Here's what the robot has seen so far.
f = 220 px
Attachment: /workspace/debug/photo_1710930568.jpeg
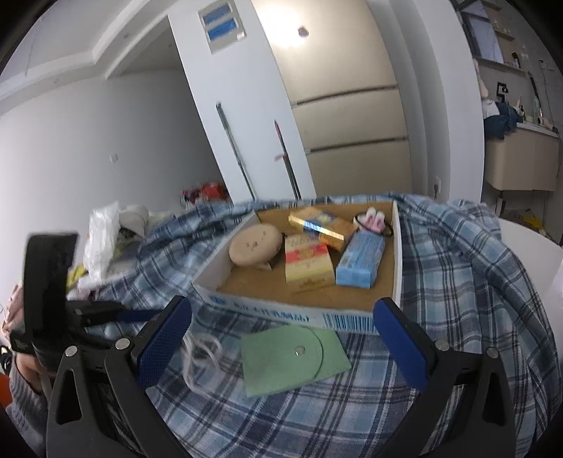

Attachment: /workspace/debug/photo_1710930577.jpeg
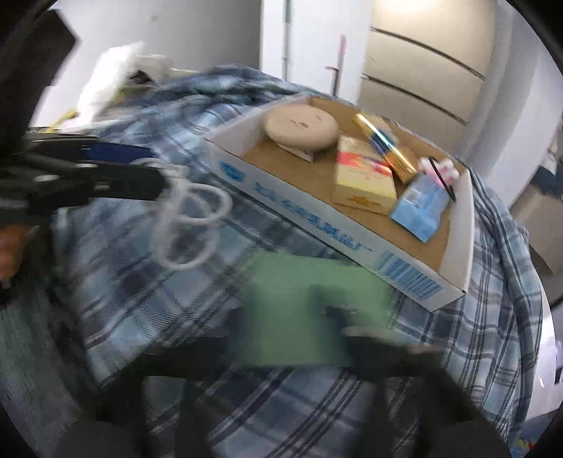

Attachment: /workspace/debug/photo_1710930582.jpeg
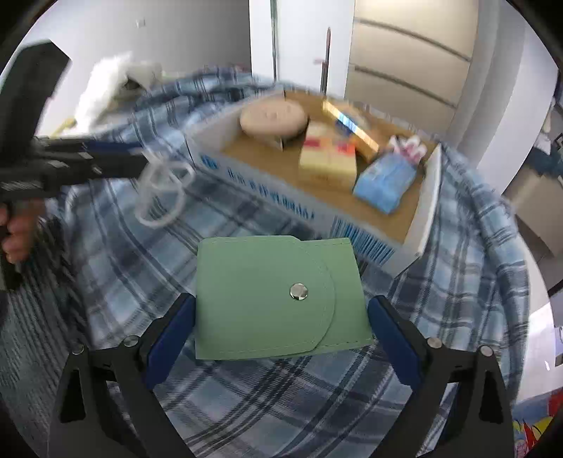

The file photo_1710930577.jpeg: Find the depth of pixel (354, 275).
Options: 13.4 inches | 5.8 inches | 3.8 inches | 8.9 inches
5.8 inches
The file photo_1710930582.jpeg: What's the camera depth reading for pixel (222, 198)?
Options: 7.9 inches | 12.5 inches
7.9 inches
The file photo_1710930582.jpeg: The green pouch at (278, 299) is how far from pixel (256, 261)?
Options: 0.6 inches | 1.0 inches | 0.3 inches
1.0 inches
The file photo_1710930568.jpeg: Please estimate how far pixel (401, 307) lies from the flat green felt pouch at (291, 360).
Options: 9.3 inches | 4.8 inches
4.8 inches
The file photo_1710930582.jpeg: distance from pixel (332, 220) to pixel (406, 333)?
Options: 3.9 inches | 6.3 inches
3.9 inches
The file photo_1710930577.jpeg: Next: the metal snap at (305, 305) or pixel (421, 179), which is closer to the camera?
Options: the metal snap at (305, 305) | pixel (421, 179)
the metal snap at (305, 305)
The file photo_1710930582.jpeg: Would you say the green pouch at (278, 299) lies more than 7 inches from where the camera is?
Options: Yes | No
No
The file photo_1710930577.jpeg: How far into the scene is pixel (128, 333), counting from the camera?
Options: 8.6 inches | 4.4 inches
4.4 inches
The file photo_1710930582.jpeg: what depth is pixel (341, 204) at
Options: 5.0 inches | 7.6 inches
7.6 inches
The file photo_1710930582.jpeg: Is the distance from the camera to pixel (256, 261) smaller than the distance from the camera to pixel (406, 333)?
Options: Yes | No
No
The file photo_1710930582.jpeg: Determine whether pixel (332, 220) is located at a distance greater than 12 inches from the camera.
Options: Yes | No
No
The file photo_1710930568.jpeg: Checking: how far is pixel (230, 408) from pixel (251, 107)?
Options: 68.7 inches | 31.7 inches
68.7 inches
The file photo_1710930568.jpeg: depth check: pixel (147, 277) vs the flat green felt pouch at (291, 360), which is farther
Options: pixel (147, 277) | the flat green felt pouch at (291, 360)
pixel (147, 277)
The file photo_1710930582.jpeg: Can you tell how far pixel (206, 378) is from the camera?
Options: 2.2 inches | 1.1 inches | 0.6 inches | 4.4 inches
4.4 inches
